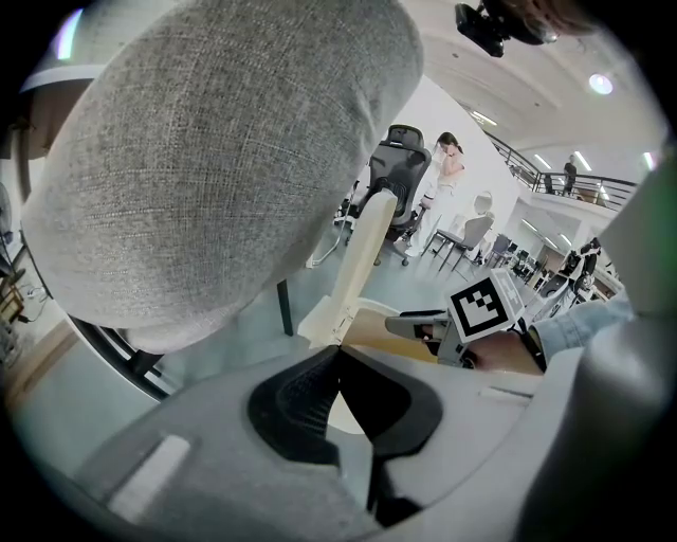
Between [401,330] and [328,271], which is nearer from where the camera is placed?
[401,330]

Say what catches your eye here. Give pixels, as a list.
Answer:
- upright lid (360,259)

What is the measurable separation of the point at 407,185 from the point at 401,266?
81.4cm

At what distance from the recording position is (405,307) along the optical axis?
3.548ft

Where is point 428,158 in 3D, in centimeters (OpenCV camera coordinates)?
(65.8, -79.3, 93.2)

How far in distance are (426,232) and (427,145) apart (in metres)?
2.425

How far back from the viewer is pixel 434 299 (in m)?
1.261

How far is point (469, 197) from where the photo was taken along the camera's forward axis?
2895mm

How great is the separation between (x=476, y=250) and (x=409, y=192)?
3001 millimetres

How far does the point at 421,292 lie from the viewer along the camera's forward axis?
50.86 inches

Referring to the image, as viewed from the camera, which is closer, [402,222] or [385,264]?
[402,222]

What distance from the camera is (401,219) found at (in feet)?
4.180

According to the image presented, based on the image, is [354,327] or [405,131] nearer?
[354,327]

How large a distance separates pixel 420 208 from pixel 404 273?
2.182ft

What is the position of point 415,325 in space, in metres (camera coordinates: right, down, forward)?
(0.109, 0.081, 0.205)

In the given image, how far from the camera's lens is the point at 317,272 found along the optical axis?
1175 mm

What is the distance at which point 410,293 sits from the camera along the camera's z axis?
4.059 feet

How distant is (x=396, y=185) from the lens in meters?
1.191
